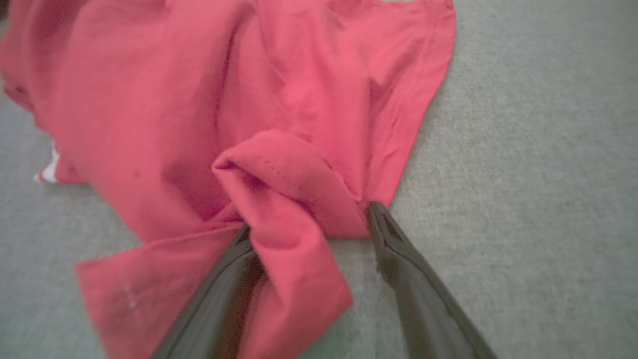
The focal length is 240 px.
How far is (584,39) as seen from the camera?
0.459 ft

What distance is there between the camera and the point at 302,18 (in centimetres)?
14.0

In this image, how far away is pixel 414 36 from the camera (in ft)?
0.476

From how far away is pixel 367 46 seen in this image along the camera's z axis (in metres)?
0.143

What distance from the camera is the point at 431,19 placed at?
0.156 meters

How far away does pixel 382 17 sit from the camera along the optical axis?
0.521 ft

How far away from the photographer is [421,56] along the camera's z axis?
139mm

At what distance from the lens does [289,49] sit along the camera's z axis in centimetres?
13.3

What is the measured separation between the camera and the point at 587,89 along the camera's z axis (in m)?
0.119
